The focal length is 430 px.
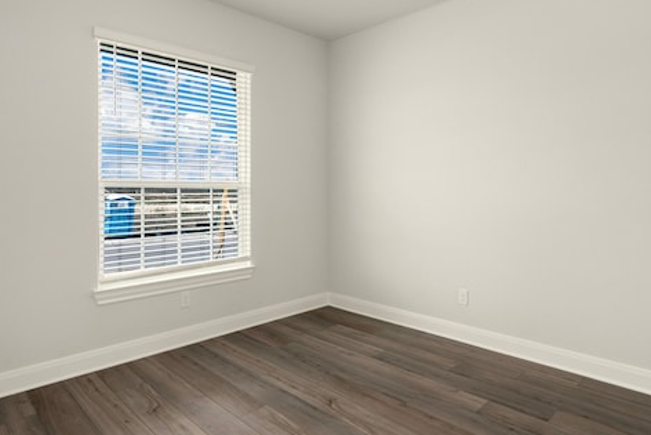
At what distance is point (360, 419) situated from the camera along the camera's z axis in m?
2.36

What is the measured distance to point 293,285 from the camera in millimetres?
4282

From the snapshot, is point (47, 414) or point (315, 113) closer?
point (47, 414)

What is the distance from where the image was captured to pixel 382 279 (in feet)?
13.3

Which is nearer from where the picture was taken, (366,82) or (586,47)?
(586,47)

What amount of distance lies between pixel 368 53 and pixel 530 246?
7.59 ft

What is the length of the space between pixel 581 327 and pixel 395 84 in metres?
2.44

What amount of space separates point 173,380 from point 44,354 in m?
0.81

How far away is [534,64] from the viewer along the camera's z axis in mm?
2877

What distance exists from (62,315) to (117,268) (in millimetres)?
431

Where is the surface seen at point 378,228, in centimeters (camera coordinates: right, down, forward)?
(51, 10, 405)

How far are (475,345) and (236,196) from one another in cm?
233

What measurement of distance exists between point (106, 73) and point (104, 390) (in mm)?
2065

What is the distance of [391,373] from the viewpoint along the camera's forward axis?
2902mm

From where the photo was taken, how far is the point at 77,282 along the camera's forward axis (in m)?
2.99

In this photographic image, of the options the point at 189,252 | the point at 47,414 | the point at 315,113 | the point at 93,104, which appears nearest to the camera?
the point at 47,414

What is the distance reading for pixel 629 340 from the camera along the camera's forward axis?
2569 millimetres

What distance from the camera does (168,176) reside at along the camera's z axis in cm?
338

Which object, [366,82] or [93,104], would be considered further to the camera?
[366,82]

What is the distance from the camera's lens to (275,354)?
327 cm

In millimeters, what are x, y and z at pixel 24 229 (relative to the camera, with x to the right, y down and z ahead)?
(-1832, 67, 2772)

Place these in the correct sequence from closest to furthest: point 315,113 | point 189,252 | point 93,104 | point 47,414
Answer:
point 47,414 → point 93,104 → point 189,252 → point 315,113

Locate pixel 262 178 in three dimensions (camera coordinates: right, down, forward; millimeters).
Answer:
(-564, -361, 3963)
